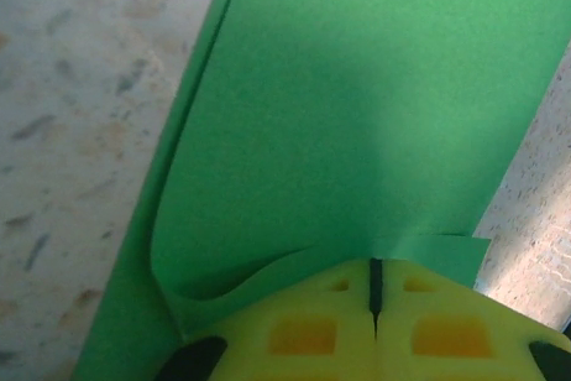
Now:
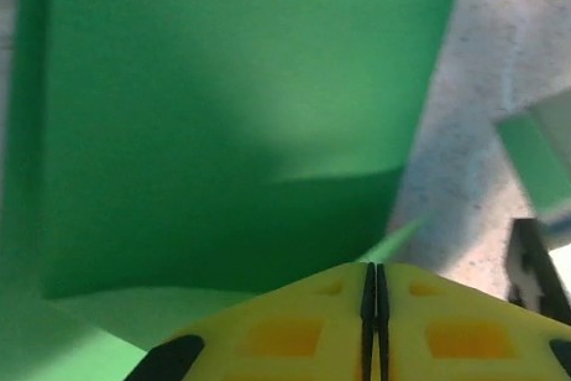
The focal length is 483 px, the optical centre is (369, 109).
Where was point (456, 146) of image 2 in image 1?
[532, 183]
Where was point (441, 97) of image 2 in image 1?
[533, 135]
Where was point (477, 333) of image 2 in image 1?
on the gripper
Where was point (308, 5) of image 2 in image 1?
[459, 46]
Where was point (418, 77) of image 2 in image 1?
[521, 116]
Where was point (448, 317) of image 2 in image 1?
on the gripper
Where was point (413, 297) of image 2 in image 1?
on the gripper
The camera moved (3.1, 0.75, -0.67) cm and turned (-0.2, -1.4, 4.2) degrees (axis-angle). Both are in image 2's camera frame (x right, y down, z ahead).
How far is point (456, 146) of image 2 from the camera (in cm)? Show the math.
Match in image 1: (532, 183)
Lens distortion: small
Without the rotation = (532, 183) rotated by (0.2, 1.4, -4.2) degrees = (550, 169)
Disparity in x = 550 − 456 = 94 px
Pixels from centre = 550 − 369 = 181 px
Depth = (focal length × move right − pixels from centre × move ahead) / disparity = (483 × 3.1 − 181 × (-0.67)) / 94 = (1497.3 − (-121.27)) / 94 = 1618.57 / 94 = 17.2 cm
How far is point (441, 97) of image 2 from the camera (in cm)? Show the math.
Match in image 1: (533, 135)
Lens distortion: small
Without the rotation = (533, 135) rotated by (0.2, 1.4, -4.2) degrees = (548, 121)
Disparity in x = 548 − 441 = 107 px
Pixels from centre = 548 − 369 = 179 px
Depth = (focal length × move right − pixels from centre × move ahead) / disparity = (483 × 3.1 − 179 × (-0.67)) / 107 = (1497.3 − (-119.93)) / 107 = 1617.23 / 107 = 15.1 cm
